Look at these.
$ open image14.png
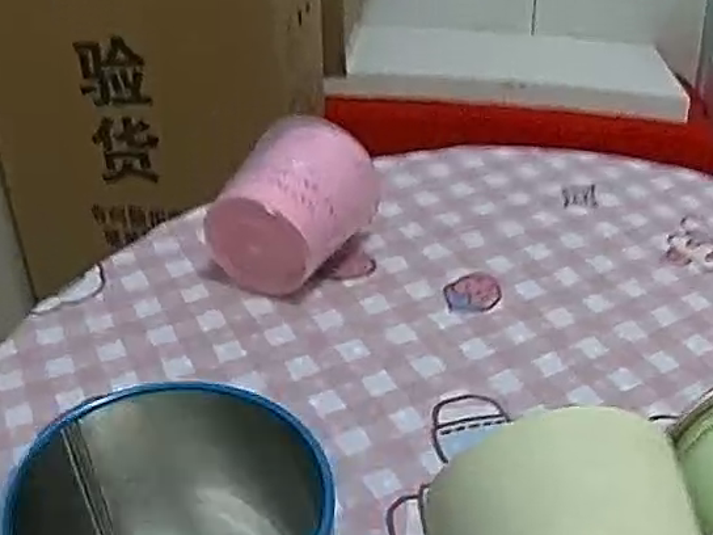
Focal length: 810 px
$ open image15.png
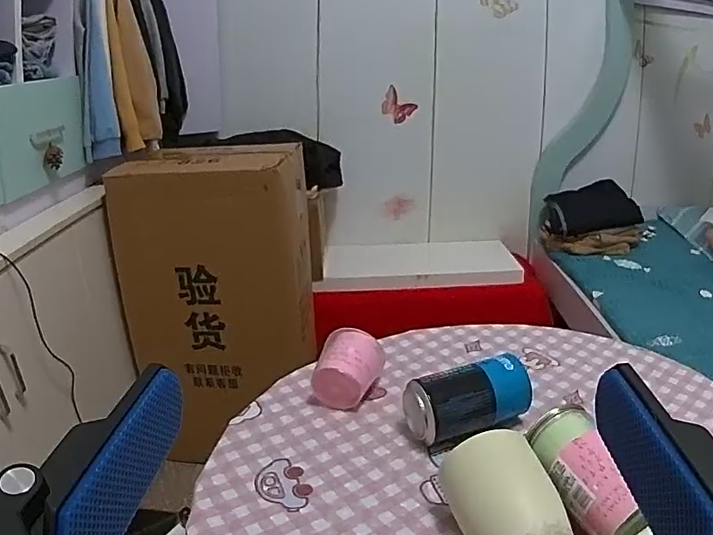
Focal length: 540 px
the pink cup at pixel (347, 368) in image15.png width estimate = 6.7 centimeters
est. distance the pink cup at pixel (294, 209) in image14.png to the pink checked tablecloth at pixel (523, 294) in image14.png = 11.8 centimeters
